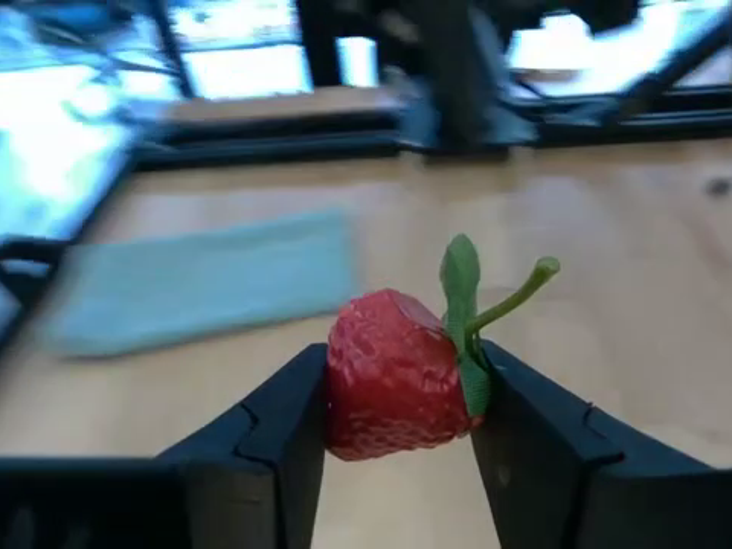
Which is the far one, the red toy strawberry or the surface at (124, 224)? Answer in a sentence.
That would be the surface at (124, 224).

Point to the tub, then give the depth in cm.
I don't see any tub in this image.

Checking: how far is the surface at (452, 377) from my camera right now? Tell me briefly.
Depth: 8.5 centimeters.

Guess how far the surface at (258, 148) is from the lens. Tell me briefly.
About 53.3 centimeters from the camera.

